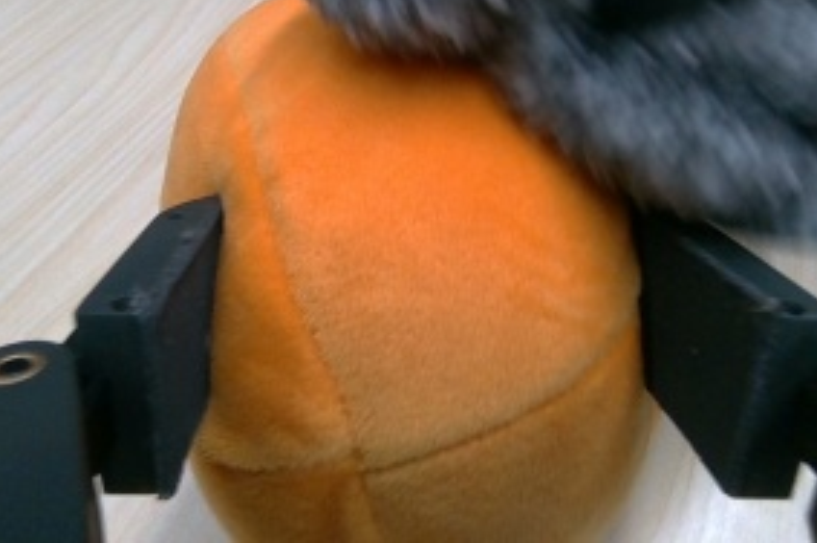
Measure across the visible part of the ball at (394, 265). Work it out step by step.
Actual size ≈ 5.6 cm
Endpoints: (220, 265), (636, 265)
Size in the image = 636 − 220 = 416 px
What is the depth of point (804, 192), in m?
0.077
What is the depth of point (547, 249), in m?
0.078
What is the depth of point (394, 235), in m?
0.076
